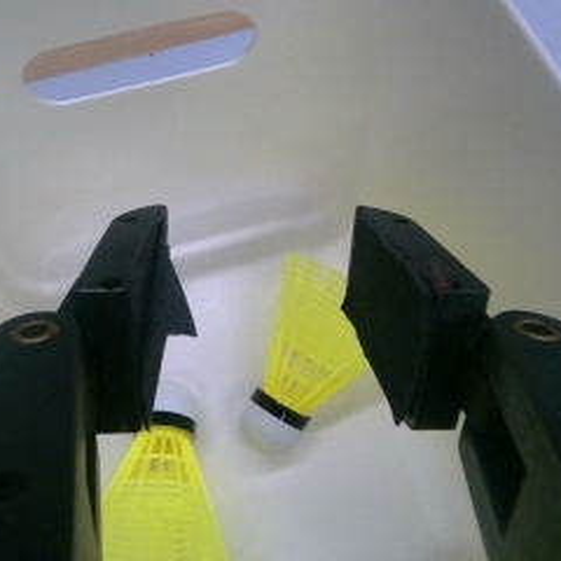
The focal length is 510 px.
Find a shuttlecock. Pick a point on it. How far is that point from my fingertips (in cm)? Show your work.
Where the fingertips would meet: at (256, 258), depth: about 10.8 cm
Shuttlecock: at (319, 361), depth: about 20.9 cm
Ahead = object depth - fingertip depth = 20.9 - 10.8 = 10.1 cm
Right of the fingertips: about 3.0 cm
Down from the fingertips: about 3.8 cm
Total distance = sqrt(ahead^2 + right^2 + down^2) = sqrt(10.1^2 + 3.0^2 + 3.8^2) = 11.2 cm
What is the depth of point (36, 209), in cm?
22.5
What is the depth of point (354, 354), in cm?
20.8
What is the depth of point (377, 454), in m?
0.230
